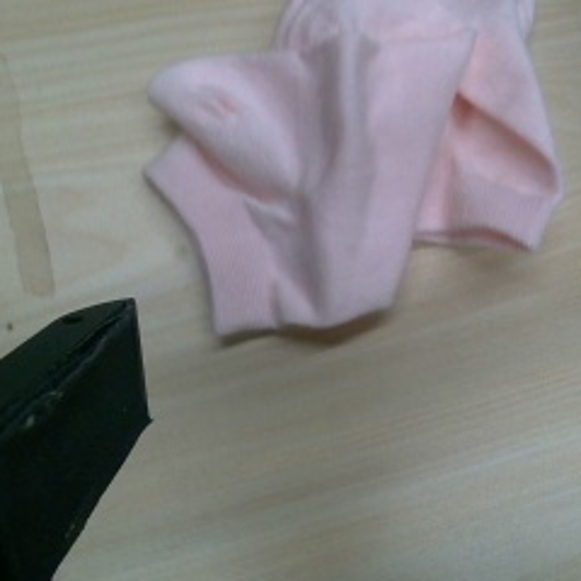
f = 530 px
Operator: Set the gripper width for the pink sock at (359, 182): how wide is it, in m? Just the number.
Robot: 0.093
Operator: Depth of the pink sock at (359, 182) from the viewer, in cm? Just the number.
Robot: 18.1
